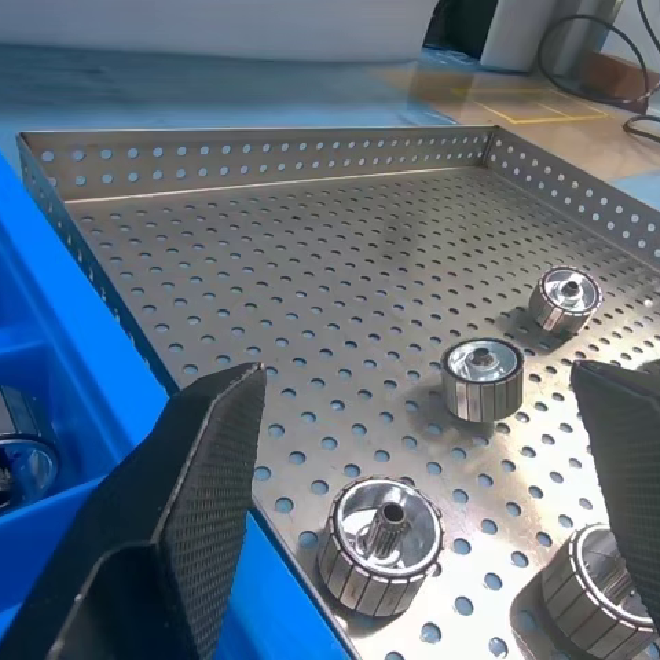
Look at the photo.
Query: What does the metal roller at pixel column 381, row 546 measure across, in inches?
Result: I'd say 1.3 inches.
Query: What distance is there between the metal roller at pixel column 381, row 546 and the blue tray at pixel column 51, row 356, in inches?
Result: Around 4.4 inches.
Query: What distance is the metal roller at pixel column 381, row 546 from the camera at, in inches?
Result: It's about 6.2 inches away.
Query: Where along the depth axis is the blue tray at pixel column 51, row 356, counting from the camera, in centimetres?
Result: The depth is 15.3 centimetres.
